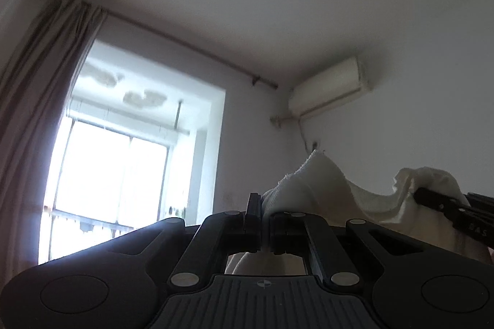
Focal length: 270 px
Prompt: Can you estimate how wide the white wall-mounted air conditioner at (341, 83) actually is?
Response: 36 cm

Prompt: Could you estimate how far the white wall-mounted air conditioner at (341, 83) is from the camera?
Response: 237 cm

